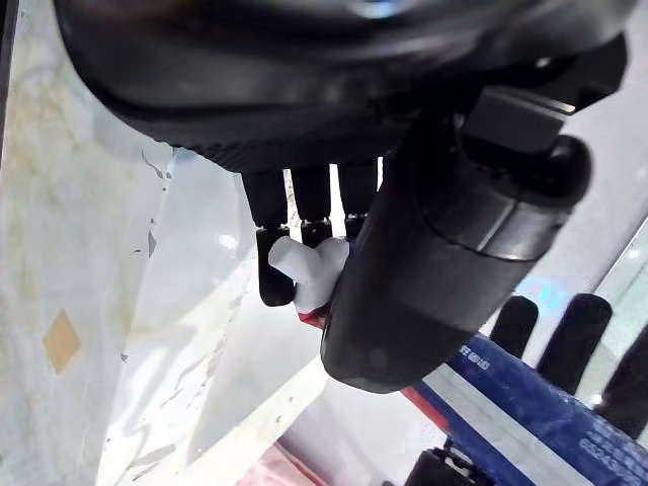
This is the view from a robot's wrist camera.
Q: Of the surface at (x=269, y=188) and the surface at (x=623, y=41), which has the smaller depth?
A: The surface at (x=623, y=41).
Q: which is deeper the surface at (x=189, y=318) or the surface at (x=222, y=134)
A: The surface at (x=189, y=318).
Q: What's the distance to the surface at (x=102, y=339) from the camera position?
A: 17.7 cm.
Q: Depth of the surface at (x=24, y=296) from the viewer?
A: 16.2 cm.
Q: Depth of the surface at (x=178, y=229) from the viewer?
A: 17.3 cm.
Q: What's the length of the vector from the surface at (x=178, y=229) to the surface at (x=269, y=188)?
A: 8.1 cm.
